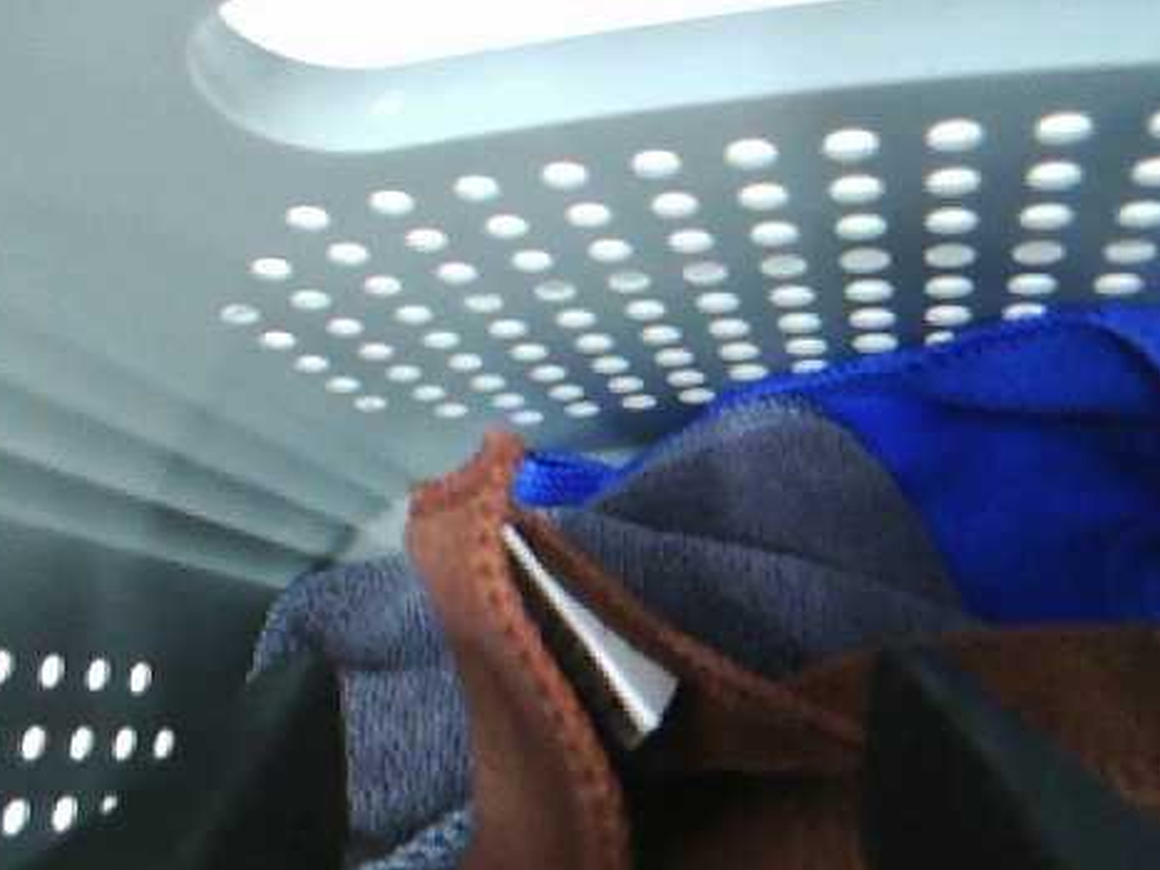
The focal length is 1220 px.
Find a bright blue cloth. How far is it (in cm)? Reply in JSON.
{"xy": [1101, 436], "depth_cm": 17.8}
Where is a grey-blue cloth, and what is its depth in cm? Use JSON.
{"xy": [766, 533], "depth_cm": 18.6}
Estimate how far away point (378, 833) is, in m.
0.179
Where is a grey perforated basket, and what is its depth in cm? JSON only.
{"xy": [60, 249], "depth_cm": 14.4}
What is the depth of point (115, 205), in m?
0.137
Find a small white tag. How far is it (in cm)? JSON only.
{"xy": [599, 654], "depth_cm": 13.3}
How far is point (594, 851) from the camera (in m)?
0.123
